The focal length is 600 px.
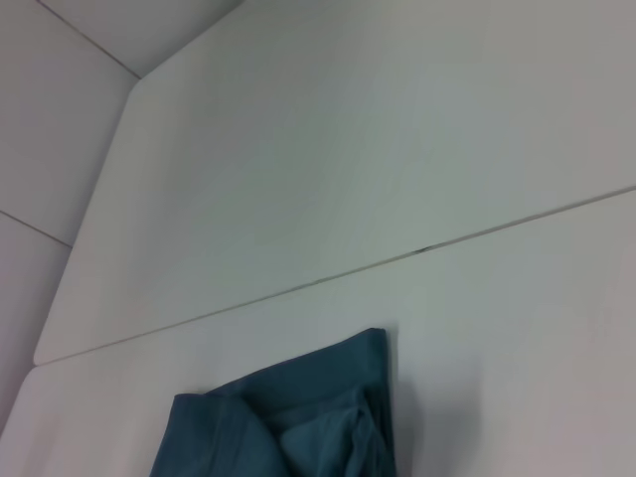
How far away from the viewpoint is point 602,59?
0.46 metres

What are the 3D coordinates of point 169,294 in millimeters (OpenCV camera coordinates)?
(-187, 65, 731)

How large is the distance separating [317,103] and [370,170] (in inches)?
6.51

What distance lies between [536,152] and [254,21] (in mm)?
629

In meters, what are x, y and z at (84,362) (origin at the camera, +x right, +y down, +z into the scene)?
(-0.312, 0.158, 0.794)

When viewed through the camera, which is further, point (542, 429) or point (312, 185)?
point (312, 185)

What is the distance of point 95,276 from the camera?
90.2 centimetres

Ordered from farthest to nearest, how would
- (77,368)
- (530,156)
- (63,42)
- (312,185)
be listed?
(63,42), (77,368), (312,185), (530,156)

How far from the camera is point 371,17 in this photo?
0.72 metres

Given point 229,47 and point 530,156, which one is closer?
point 530,156

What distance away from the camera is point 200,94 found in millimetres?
966

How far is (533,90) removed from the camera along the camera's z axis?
1.610ft

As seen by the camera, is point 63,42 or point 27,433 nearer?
point 27,433

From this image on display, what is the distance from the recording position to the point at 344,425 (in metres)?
0.43

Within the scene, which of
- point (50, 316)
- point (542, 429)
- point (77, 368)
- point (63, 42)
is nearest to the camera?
point (542, 429)

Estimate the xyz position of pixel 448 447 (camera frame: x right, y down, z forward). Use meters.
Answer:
(0.080, 0.133, 0.391)

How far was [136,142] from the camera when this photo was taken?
3.465 ft

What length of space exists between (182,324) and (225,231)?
0.12 metres

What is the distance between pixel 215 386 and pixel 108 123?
2.411ft

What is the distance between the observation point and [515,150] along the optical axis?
1.550ft

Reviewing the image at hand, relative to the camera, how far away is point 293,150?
696 mm

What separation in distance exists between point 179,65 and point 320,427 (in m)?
0.82

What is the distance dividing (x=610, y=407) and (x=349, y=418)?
0.17 meters
